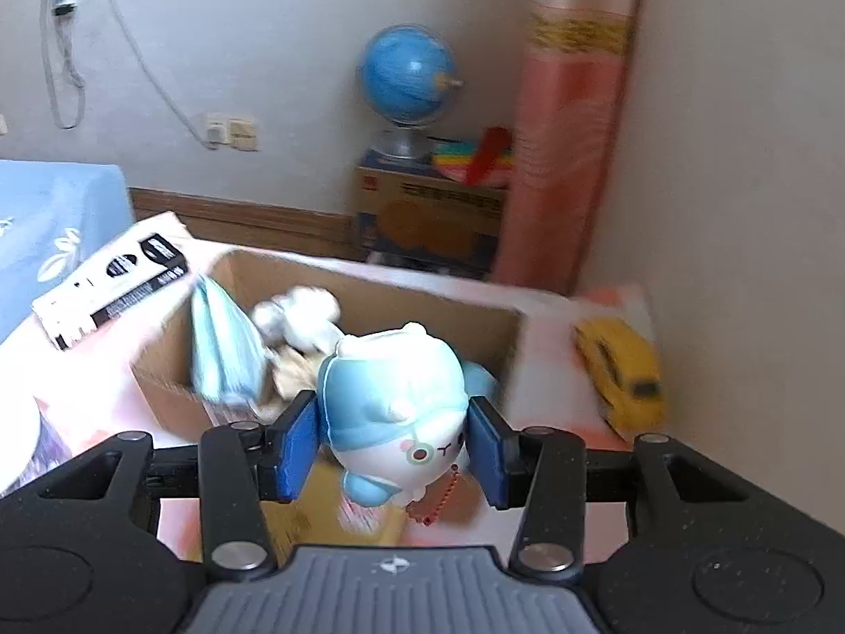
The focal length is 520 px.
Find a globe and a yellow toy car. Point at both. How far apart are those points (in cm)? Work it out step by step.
Globe: pixel (406, 72), depth ≈ 96.5 cm
Yellow toy car: pixel (623, 365), depth ≈ 35.3 cm
Offset in the image plane ≈ 50.1 cm
Depth offset = 96.5 - 35.3 = 61.2 cm
Total distance = √(offset in the image plane² + depth offset²) = √(50.1² + 61.2²) = 79.1 cm
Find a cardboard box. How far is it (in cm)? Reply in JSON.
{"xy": [417, 214], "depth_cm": 109.9}
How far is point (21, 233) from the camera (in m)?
0.697
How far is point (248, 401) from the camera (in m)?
0.295
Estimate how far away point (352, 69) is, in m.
1.186
